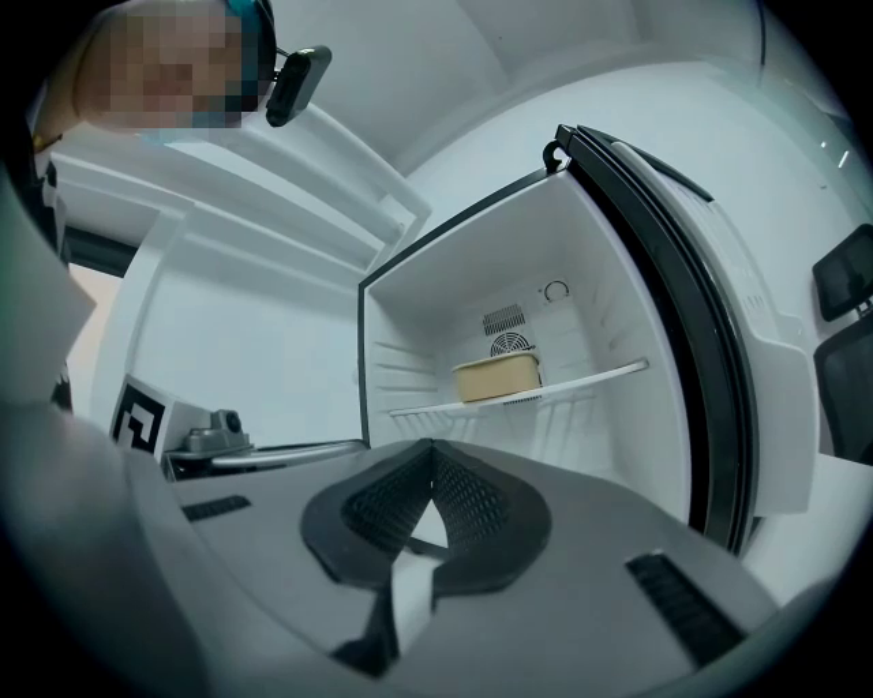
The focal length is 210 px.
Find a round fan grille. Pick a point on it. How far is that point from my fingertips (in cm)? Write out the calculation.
Where the fingertips would meet: pixel (424, 441), depth: about 10.7 cm
Round fan grille: pixel (508, 342), depth: about 41.0 cm
Forward = object depth - fingertip depth = 41.0 - 10.7 = 30.3 cm
Right of the fingertips: about 15.1 cm
Down from the fingertips: about -5.7 cm
Distance = sqrt(forward^2 + right^2 + down^2) = sqrt(30.3^2 + 15.1^2 + (-5.7)^2) = 34.3 cm
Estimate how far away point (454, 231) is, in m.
0.274
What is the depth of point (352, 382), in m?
0.893
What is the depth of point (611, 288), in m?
0.196
